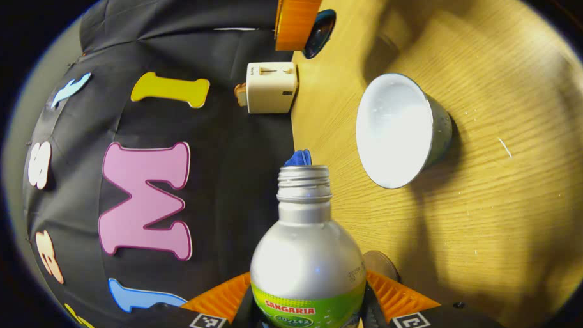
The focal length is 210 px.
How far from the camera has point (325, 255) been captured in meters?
0.076

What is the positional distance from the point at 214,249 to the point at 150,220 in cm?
18.2

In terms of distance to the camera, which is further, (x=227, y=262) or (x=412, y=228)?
(x=227, y=262)

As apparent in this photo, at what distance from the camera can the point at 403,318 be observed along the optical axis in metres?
0.052

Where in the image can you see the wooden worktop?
(507, 199)

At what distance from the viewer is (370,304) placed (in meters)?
0.074

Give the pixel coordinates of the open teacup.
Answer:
(399, 132)

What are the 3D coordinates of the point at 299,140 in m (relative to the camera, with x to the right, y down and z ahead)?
(0.024, -0.079, 0.597)

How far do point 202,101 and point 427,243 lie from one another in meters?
0.704

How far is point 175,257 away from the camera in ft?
1.245

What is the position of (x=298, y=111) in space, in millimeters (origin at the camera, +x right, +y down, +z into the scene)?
(19, -181, 601)

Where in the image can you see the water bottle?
[308,263]

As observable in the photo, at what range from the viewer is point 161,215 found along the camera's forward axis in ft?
1.348

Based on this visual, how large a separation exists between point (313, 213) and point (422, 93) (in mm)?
95

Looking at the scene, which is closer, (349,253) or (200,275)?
(349,253)

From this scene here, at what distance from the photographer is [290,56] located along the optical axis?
2.216 feet

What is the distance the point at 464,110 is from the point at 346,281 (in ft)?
0.474

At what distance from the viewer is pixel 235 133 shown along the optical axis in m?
0.606

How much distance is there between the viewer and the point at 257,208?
1.716ft

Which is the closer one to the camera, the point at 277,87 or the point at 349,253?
the point at 349,253
